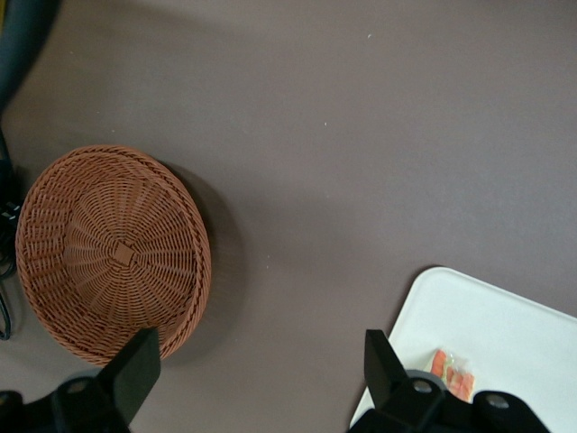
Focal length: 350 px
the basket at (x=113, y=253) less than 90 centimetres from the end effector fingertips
yes
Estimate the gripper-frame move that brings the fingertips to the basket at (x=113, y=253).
left 23.5 centimetres, then down 4.6 centimetres, then forward 32.2 centimetres
